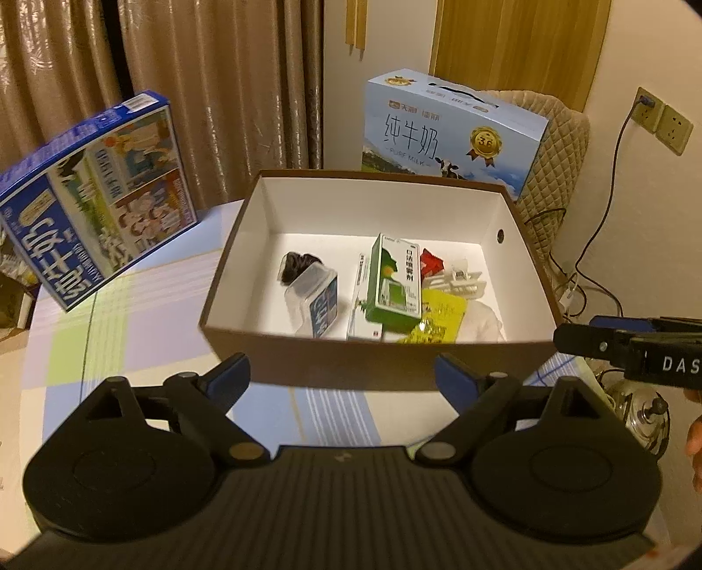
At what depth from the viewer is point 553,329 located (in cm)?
27.9

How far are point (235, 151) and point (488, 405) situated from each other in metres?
1.53

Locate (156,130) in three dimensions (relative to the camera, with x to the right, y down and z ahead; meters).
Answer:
(-0.250, -0.199, 0.356)

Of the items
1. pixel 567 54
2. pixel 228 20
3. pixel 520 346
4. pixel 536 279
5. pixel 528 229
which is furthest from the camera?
pixel 228 20

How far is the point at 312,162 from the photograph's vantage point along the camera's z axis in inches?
57.35

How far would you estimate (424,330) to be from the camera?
1.184ft

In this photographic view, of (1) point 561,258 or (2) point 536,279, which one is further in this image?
(1) point 561,258

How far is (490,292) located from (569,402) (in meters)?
0.39

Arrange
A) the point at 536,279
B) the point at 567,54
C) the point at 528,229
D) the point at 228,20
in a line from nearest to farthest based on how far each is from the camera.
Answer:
1. the point at 536,279
2. the point at 567,54
3. the point at 528,229
4. the point at 228,20

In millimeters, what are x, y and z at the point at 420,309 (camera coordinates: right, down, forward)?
(87, 35, 362)

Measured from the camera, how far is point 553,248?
0.88 metres

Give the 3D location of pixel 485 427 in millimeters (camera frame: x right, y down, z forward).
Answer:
(34, 36, 67)

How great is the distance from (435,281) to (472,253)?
12.0cm

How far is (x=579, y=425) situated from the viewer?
58mm

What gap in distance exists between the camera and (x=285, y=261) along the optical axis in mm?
415

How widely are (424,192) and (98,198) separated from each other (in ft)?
1.47

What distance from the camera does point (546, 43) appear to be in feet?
1.50

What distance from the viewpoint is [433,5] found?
404 millimetres

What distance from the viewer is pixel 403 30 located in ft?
1.72

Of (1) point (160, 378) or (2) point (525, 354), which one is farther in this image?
(1) point (160, 378)

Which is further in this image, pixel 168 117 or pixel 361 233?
pixel 361 233

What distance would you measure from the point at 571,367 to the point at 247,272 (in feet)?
1.49

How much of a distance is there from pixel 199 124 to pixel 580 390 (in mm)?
1477
